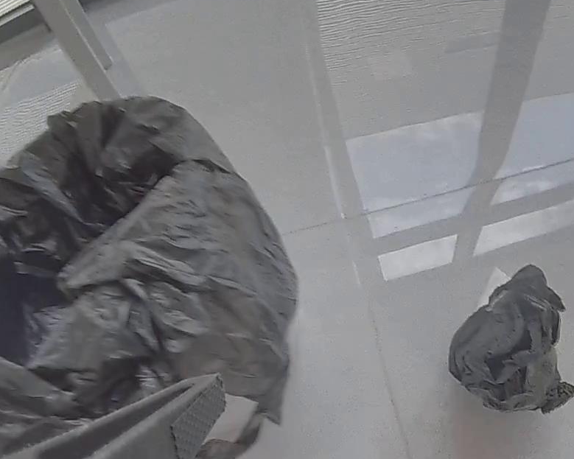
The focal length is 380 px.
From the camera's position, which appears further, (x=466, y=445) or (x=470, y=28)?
(x=470, y=28)

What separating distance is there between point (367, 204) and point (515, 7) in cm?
52.5

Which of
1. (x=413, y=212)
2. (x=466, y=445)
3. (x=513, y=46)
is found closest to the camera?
(x=466, y=445)

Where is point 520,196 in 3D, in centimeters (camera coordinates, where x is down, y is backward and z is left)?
(-3.6, -38.9, -27.1)

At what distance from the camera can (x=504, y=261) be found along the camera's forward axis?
36.0 cm

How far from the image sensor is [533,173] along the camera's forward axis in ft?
1.300

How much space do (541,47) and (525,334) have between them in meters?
0.554

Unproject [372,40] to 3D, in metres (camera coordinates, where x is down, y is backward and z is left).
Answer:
(-0.326, -0.597, -0.135)

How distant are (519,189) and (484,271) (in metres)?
0.120

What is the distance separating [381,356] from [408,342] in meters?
0.030

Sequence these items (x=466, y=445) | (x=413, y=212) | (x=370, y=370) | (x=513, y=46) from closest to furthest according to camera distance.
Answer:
(x=466, y=445) < (x=370, y=370) < (x=413, y=212) < (x=513, y=46)

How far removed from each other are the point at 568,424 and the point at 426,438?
134 millimetres

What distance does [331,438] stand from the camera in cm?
33.6

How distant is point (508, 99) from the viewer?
0.460m

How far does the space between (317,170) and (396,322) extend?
0.720ft

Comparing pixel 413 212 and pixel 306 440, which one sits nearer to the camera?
pixel 306 440

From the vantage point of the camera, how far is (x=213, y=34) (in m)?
0.722

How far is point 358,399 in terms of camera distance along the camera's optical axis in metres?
0.345

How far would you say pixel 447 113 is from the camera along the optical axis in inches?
18.77

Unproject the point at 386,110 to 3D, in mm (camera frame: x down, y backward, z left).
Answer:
(-168, -508, -136)

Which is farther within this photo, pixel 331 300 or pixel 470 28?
pixel 470 28

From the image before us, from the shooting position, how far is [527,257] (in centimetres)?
35.3

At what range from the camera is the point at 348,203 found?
1.484 ft
